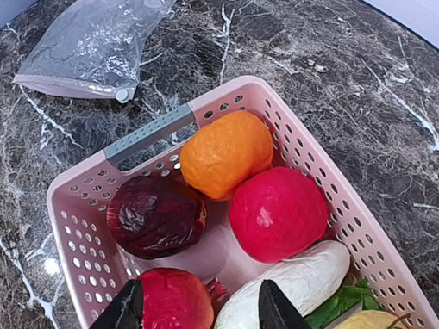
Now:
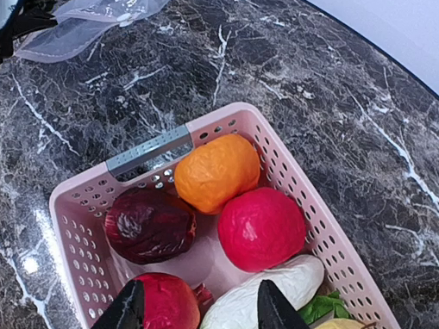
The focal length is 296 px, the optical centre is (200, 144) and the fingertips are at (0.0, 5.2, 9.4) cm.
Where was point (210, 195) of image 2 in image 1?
[219, 179]
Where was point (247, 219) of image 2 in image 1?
[261, 203]
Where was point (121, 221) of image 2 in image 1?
[122, 213]
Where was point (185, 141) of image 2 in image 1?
[188, 122]
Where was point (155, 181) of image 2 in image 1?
[160, 168]
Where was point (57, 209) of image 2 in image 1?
[55, 204]
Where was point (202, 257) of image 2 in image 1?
[215, 248]
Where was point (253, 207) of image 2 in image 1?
[266, 190]
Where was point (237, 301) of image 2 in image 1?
[254, 297]
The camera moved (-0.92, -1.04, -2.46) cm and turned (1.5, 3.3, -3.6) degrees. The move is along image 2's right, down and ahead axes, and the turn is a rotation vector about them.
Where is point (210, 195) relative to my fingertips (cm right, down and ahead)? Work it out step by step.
Match in image 1: (219, 179)
Lens distortion: small
Corrected for the turn = (219, 179) rotated by (-1.5, -3.3, 3.6) degrees = (199, 187)
Parallax in x = 199 − 210 = -11 px
Pixels from centre = 199 − 200 = -1 px
Depth = (focal length × move right − pixels from centre × move ahead) / parallax = (296 × (-0.92) − (-1) × (-2.46)) / (-11) = (-272.32 − 2.46) / (-11) = -274.78 / (-11) = 25.0 cm
Right of the camera = (x − centre x) × depth / focal length = (210 − 200) × 25.0 / 296 = 0.8 cm
Down from the camera = (y − centre y) × depth / focal length = (195 − 144) × 25.0 / 296 = 4.3 cm
Offset = (right, down, depth) − fingertips = (0.8, 4.3, 25.0) − (0.0, 5.2, 9.4) = (0.8, -0.9, 15.6) cm
Between the fingers? no
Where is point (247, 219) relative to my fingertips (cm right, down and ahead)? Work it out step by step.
Match in image 1: (261, 203)
Lens distortion: small
Corrected for the turn = (261, 203) rotated by (-1.5, -3.3, 3.6) degrees = (240, 214)
Parallax in x = 240 − 247 = -7 px, too small to triangulate
Depth by eye ≈ 22.5 cm
Right of the camera ≈ 3.7 cm
Down from the camera ≈ 5.9 cm
Offset = (right, down, depth) − fingertips = (3.7, 5.9, 22.5) − (0.0, 5.2, 9.4) = (3.7, 0.7, 13.1) cm
Between the fingers? no
